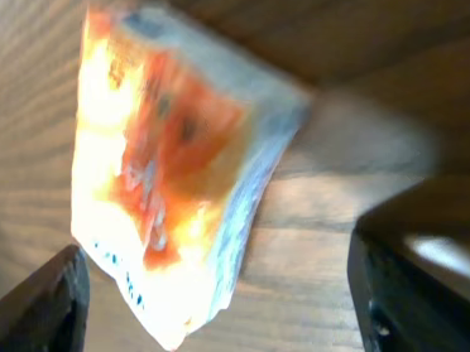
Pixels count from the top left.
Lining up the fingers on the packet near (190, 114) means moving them 0.3 centimetres to the left and 4.1 centimetres up.
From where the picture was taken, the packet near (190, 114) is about 7.6 centimetres away.
